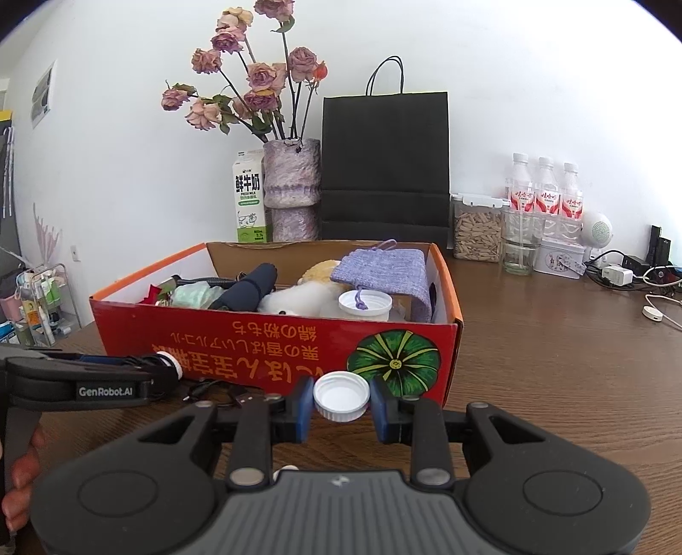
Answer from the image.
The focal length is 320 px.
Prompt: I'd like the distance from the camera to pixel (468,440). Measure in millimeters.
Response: Approx. 82 millimeters.

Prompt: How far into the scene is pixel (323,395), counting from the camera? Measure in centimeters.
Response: Approx. 12.4 centimeters.

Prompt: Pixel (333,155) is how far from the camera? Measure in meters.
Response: Approx. 0.575 meters.

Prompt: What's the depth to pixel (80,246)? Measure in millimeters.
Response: Approx. 1097 millimeters.

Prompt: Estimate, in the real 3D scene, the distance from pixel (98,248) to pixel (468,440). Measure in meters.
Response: Approx. 1.486 meters.

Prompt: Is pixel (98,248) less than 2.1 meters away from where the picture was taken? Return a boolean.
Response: True

